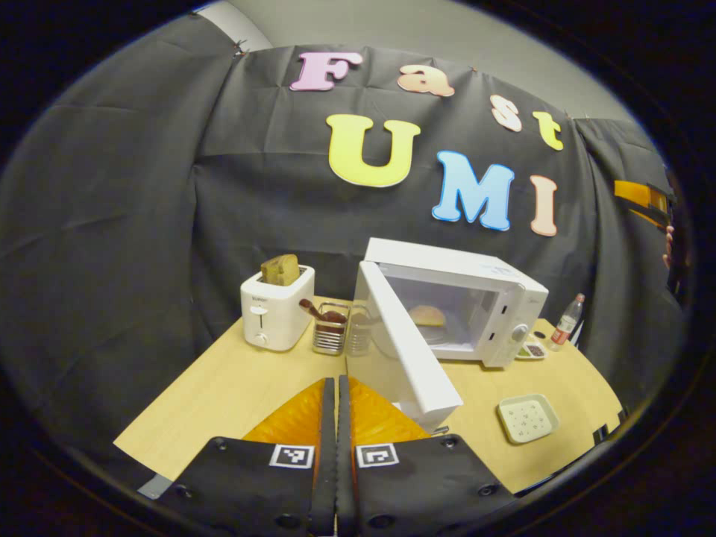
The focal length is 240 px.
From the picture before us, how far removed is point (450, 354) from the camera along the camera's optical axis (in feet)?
1.820

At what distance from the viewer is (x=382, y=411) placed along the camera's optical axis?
9.9 cm

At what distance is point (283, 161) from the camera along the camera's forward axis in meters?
0.742

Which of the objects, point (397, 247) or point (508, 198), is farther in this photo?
point (508, 198)

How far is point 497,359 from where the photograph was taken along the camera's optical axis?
502mm

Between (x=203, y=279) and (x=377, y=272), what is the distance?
29.75 inches

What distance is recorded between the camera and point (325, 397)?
111mm

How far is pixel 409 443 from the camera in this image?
6.5 cm

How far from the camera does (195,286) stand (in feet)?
2.628

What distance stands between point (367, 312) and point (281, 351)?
30.7cm

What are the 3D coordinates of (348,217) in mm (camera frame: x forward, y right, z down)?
(824, -31, -205)

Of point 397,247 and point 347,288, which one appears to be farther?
point 347,288

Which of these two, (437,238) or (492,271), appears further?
(437,238)

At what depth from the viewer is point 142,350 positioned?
513mm

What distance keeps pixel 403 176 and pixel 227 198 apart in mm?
657

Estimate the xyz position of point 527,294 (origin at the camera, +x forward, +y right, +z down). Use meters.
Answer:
(0.433, 0.382, 0.064)

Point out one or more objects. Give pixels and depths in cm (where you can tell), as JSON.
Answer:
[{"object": "bottle", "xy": [565, 322]}, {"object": "pale square tray", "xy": [527, 418]}, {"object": "white toaster", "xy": [276, 309], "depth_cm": 47.2}, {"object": "wooden table", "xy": [216, 394], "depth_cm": 33.1}, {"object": "food", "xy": [427, 315], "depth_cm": 66.3}, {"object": "microwave oven", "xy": [455, 305], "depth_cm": 71.7}]

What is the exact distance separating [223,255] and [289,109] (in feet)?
2.296
